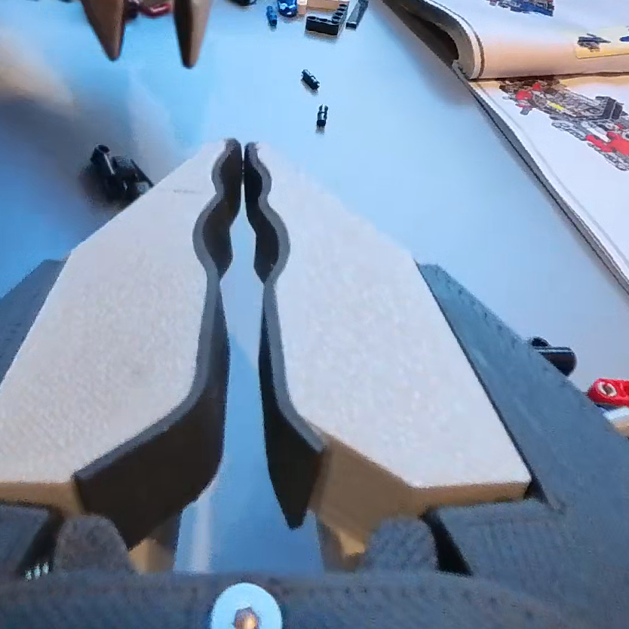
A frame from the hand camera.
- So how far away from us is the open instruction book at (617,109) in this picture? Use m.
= 0.366
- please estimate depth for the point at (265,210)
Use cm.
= 10.8
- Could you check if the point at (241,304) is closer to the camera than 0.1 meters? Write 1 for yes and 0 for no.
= 0
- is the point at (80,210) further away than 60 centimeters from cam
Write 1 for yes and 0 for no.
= 0
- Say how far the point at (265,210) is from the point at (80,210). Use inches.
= 6.9
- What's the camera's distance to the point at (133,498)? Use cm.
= 7.0
